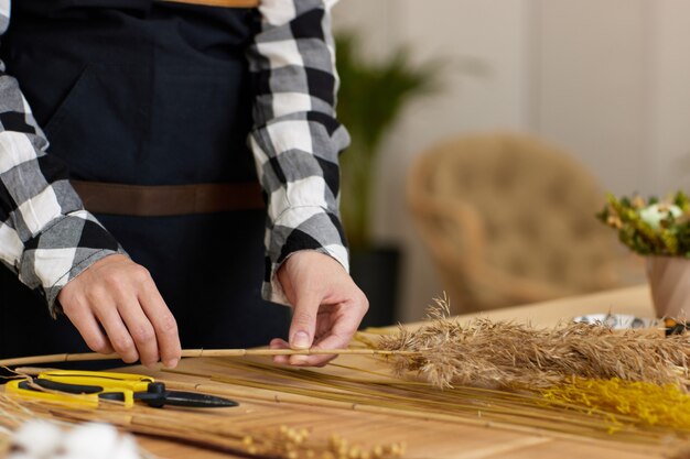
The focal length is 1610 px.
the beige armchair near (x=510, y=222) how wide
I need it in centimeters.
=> 59.6 centimeters
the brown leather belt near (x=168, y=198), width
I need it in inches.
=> 1.5 inches
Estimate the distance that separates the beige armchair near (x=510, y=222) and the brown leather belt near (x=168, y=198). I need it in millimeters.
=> 2476 millimeters
